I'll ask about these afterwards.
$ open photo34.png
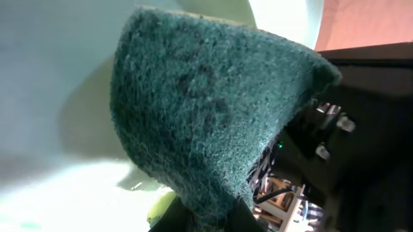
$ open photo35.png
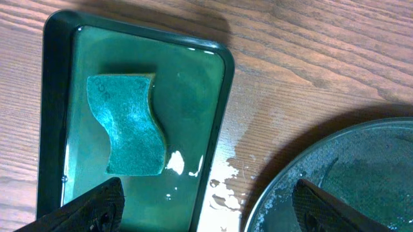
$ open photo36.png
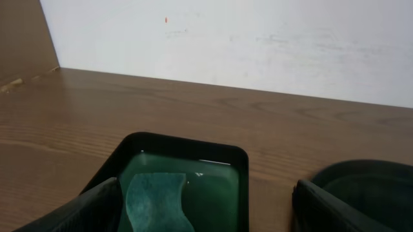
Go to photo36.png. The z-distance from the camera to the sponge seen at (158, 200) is 24.1 cm.
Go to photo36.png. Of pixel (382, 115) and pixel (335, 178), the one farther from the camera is pixel (382, 115).
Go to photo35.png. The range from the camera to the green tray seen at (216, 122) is 24.5 cm.
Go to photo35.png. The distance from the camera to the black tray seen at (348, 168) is 26.3 cm.
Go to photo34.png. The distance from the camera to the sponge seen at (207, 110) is 6.4 cm.
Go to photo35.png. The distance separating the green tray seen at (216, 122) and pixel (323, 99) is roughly 13.3 cm.
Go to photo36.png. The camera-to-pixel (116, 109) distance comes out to 46.5 cm.
